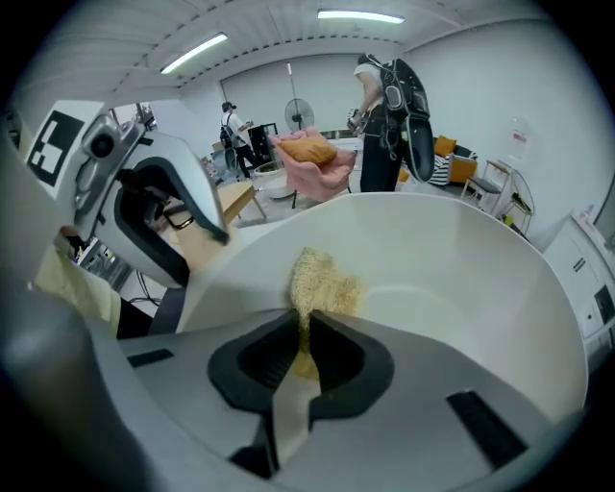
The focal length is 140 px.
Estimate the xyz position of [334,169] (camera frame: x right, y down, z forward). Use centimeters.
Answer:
(29.5, -75.2, 143.1)

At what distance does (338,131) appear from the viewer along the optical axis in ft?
10.75

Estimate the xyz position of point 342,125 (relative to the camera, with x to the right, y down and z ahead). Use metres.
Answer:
(0.936, -3.032, 3.172)

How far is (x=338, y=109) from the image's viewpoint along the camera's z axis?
9.338 ft

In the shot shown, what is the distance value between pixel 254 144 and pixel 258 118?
0.84 meters

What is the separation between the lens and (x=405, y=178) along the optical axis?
160.0cm

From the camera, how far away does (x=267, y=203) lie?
2.07 m

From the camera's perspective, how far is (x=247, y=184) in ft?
4.79

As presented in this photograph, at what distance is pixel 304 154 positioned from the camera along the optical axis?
1.27 m

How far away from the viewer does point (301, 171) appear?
4.070 ft

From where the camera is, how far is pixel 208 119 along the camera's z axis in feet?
9.11

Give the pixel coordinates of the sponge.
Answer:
(322, 280)
